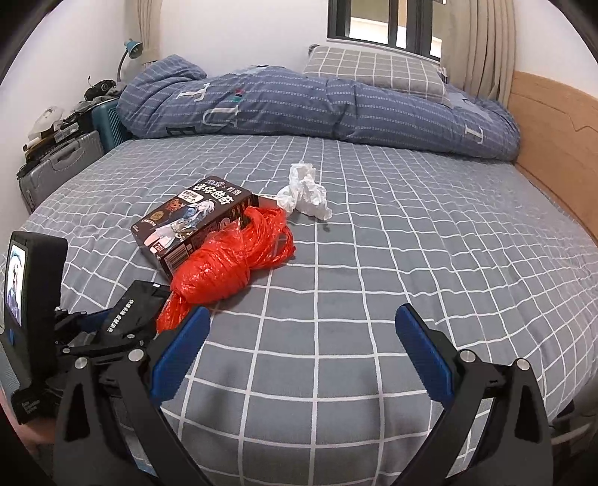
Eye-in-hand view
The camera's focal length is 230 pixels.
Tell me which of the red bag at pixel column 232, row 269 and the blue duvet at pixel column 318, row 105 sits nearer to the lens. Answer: The red bag is the nearer one.
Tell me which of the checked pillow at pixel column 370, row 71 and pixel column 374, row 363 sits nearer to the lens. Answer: Pixel column 374, row 363 is the nearer one.
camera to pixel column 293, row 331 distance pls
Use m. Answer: Pixel column 293, row 331 sits about 0.191 m away.
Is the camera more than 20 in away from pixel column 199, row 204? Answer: No
